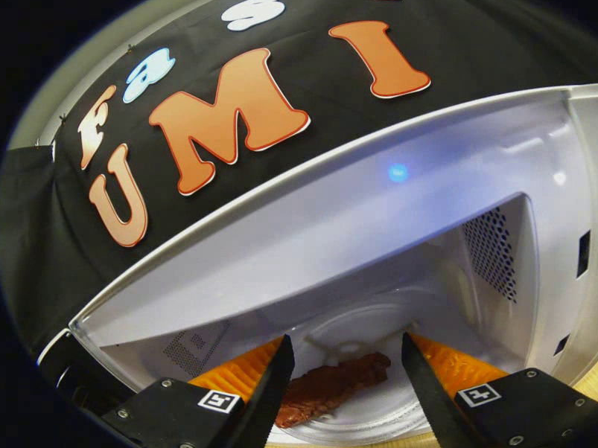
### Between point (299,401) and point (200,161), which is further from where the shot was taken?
point (200,161)

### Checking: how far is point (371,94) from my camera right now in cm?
43.7

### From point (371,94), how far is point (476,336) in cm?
53.8

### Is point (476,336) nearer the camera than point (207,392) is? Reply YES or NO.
NO

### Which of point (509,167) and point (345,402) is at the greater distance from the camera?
point (345,402)

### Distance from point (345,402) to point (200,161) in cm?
57.1

